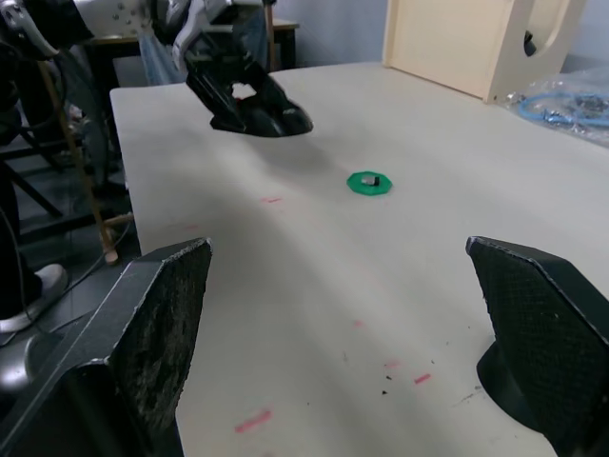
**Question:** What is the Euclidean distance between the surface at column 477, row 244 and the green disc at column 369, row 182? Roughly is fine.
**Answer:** It's about 29 cm.

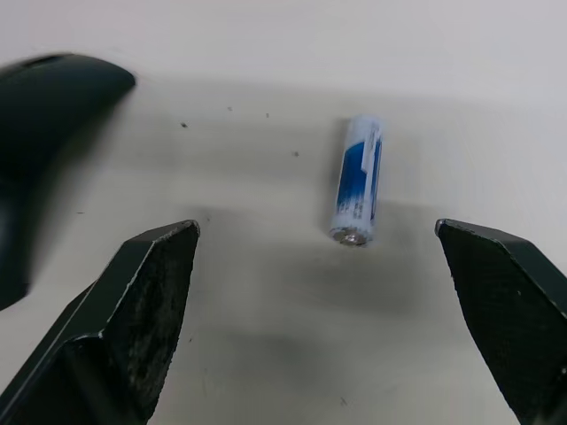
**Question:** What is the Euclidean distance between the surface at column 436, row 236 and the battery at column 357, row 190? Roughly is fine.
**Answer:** It's about 3 cm.

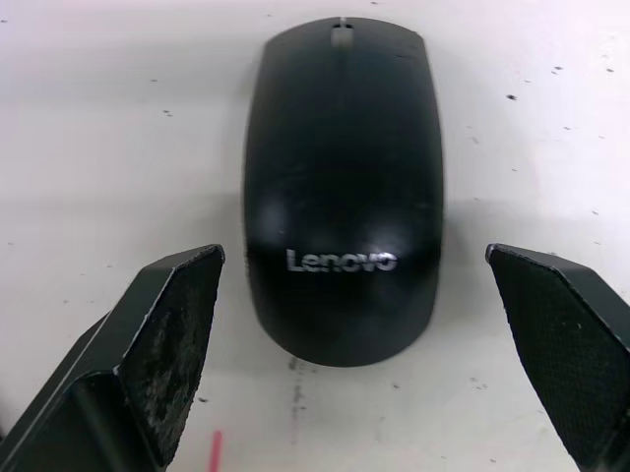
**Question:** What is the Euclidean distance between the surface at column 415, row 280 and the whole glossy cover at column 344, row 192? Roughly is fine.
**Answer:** It's about 3 cm.

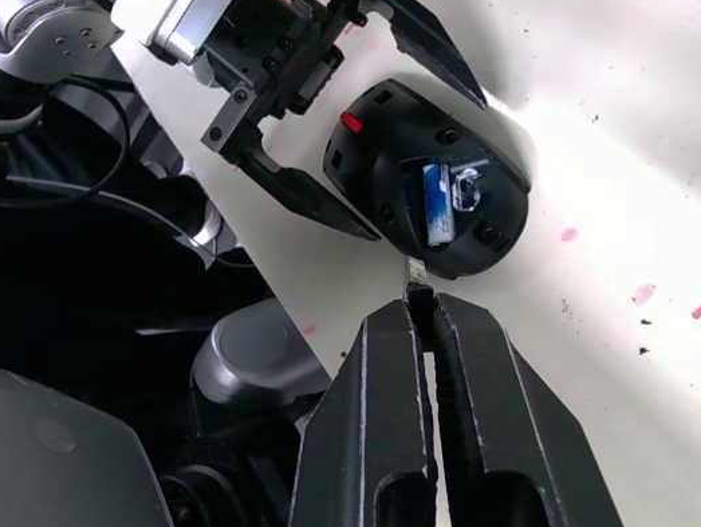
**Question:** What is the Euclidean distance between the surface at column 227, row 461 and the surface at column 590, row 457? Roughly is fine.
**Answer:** It's about 34 cm.

